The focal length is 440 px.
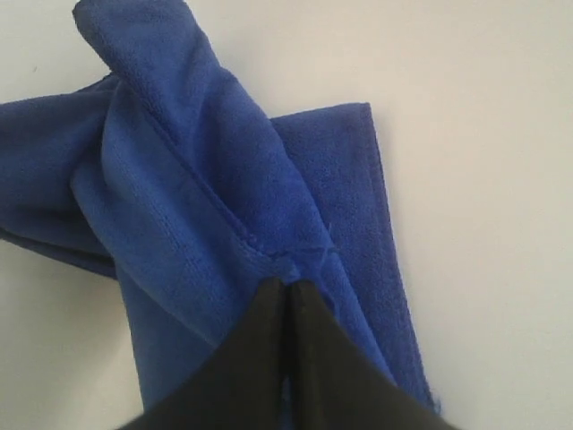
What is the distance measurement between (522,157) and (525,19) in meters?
0.095

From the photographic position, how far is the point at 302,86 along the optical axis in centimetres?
28.8

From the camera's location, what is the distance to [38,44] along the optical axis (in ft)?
1.145

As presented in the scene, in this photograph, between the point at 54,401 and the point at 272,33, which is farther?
the point at 272,33

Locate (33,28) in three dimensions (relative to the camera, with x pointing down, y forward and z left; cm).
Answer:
(-13.5, 35.7, 20.2)

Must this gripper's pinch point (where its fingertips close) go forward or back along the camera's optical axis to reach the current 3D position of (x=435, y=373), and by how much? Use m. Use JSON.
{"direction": "forward", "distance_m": 0.093}

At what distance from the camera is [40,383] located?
0.253m

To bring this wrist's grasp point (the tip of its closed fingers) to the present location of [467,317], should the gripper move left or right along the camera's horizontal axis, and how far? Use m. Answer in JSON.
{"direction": "right", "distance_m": 0.091}

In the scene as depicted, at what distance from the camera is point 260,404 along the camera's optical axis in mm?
64

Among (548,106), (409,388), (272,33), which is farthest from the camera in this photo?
(272,33)

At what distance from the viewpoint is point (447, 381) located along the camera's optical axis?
211 mm

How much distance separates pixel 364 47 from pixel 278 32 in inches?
2.41

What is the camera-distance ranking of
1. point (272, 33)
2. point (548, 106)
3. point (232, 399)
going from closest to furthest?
point (232, 399), point (548, 106), point (272, 33)

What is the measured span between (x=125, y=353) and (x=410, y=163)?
193 mm

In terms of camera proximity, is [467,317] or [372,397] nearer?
[372,397]

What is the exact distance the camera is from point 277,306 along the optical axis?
98mm

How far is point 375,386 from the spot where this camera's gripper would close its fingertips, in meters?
0.052

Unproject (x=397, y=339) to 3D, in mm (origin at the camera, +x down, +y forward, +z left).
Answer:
(68, 211, -53)

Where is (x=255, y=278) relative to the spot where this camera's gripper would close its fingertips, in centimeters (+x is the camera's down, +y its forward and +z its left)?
(-0.2, 4.4, 1.1)

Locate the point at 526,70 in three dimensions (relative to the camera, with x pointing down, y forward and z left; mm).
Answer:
(-74, 262, -142)

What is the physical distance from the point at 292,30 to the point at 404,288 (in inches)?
7.42

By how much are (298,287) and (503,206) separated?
170mm

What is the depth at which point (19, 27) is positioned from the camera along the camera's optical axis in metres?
0.360

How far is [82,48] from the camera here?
0.338m

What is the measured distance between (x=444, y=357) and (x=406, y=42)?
0.623ft

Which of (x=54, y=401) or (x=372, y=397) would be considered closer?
(x=372, y=397)

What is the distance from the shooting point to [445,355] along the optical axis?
0.706ft
